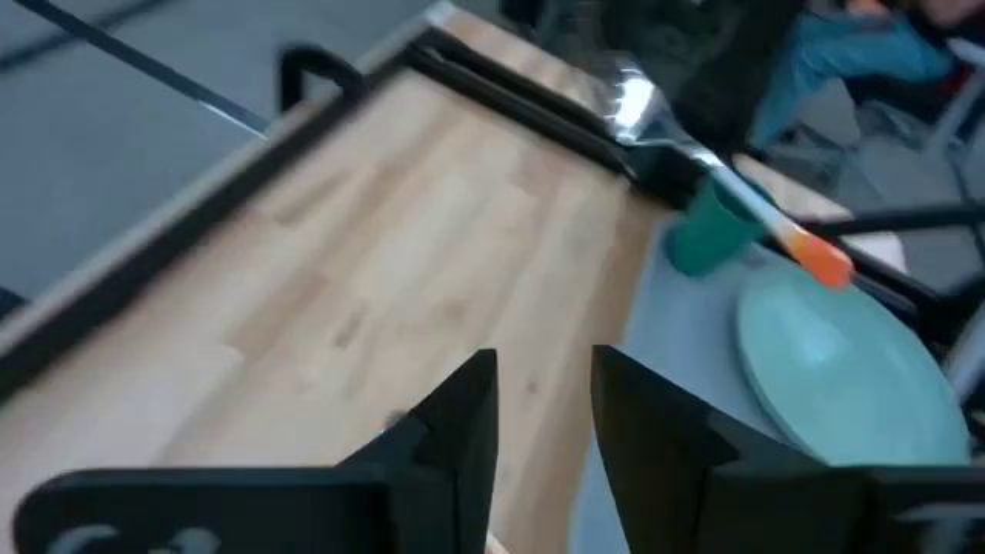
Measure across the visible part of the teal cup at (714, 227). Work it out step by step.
Physical size ≈ 9.3 cm
Edges: (675, 267), (739, 203)
Size in pixels = √((739 − 675)² + (267 − 203)²) = 91 px
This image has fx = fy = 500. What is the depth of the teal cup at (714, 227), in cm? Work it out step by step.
Depth = focal length × physical size / size in pixels = 500 × 9.3 / 91 = 51.1 cm
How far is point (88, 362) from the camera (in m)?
0.336
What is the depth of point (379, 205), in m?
0.490
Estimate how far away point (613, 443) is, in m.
0.090
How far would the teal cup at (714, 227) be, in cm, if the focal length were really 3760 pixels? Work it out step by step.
Depth = focal length × physical size / size in pixels = 3760 × 9.3 / 91 = 384.3 cm
